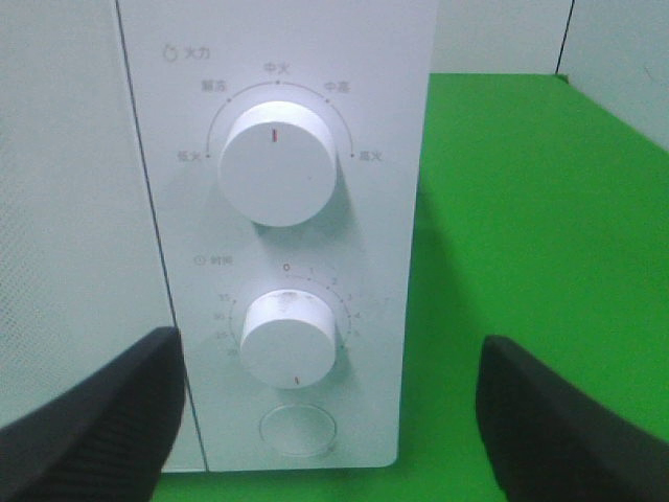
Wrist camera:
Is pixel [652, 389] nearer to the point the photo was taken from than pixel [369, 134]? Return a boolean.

False

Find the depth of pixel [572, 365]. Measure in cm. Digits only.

32.8

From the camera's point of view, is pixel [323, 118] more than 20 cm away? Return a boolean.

False

